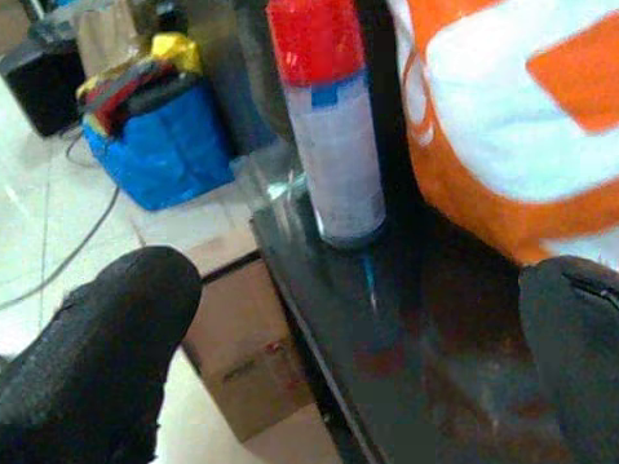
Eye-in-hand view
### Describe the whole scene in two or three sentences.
A can with a red cap stands on a glossy dark surface, next to a large orange and white item. Two dark gripper fingers reach in from the lower left and right. Below, on a pale tiled floor, there are a cardboard box, a blue bag with things on top, and a cable.

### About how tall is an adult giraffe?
An adult giraffe is usually about 4.3 to 5.5 metres tall.

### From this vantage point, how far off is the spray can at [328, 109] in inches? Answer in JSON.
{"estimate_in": 13.9}

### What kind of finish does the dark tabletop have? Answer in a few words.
Smooth and glossy, with reflections

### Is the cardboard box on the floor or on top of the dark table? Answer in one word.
Floor

